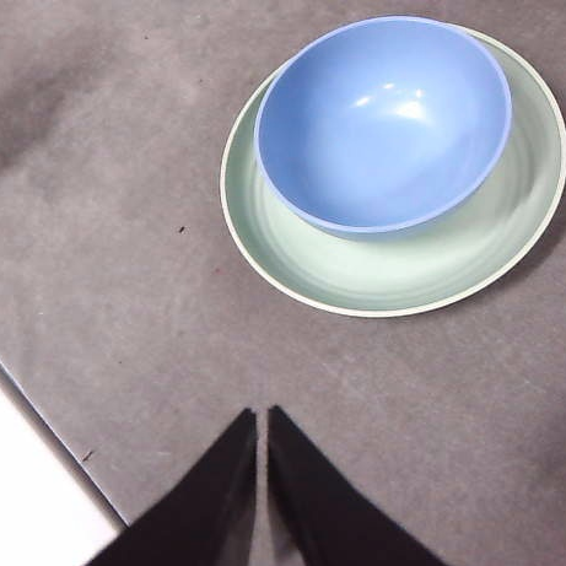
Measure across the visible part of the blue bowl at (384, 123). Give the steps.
Real size ≈ 13.4 cm
Edge pixels: (269, 181), (499, 66)
Size in pixels = √((499 - 269)² + (181 - 66)²) = 257 px
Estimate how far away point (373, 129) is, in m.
0.35
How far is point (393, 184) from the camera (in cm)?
34.2
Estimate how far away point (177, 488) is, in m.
0.09
